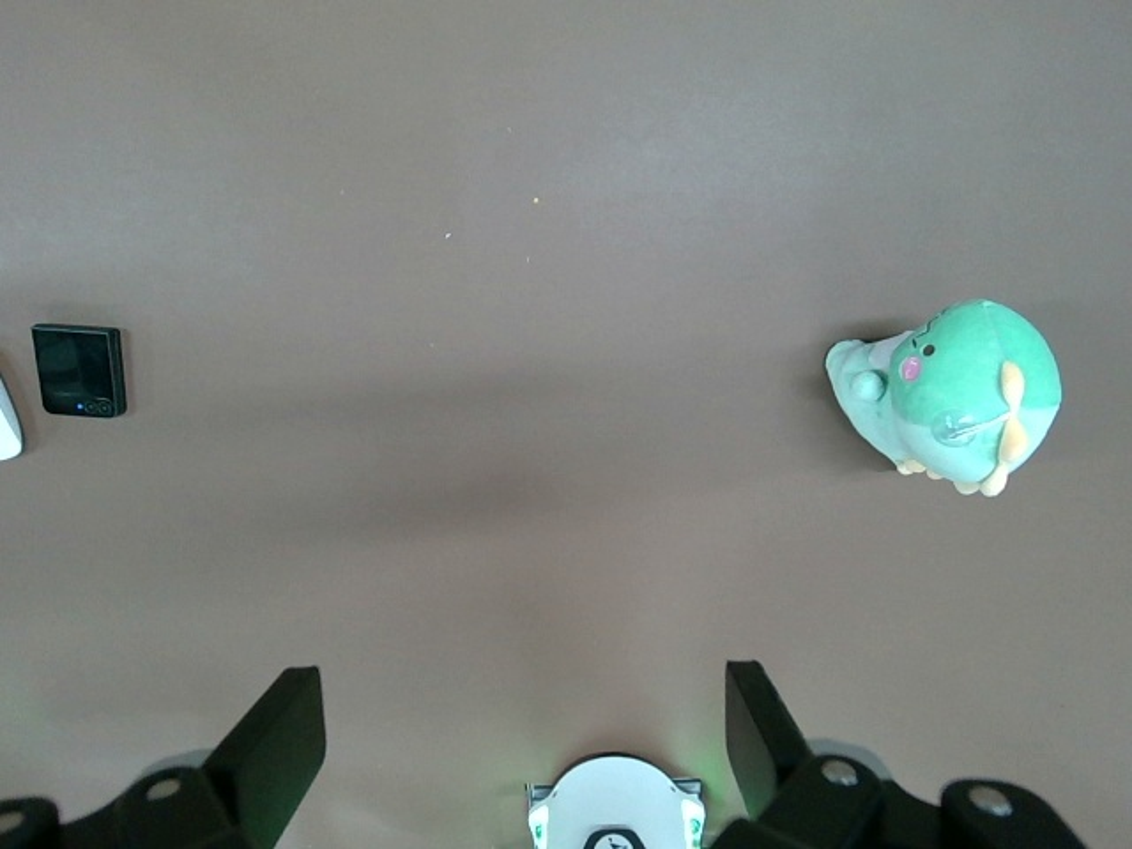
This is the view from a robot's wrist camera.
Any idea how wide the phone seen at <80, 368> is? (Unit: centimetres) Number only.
7.9

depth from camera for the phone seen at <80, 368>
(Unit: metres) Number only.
0.627

